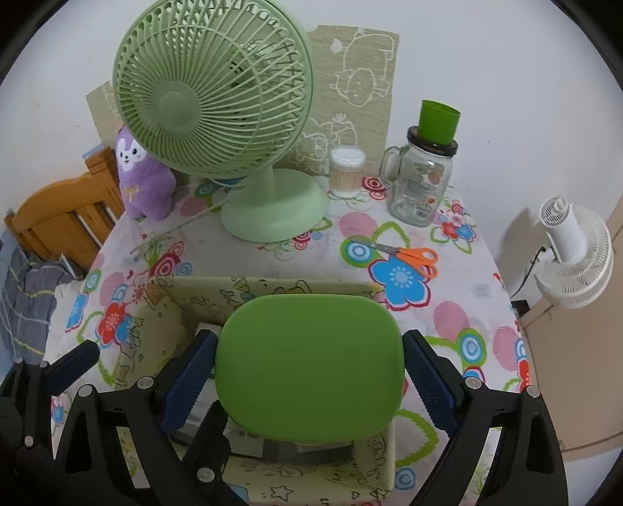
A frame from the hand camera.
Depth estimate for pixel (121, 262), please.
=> About 0.316 meters.
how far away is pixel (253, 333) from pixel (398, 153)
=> About 0.308 meters apart.
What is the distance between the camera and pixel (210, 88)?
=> It's 0.128 meters away.
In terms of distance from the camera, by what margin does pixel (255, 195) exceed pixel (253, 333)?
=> 0.237 meters.
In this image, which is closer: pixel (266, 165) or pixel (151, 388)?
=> It looks like pixel (151, 388) is nearer.
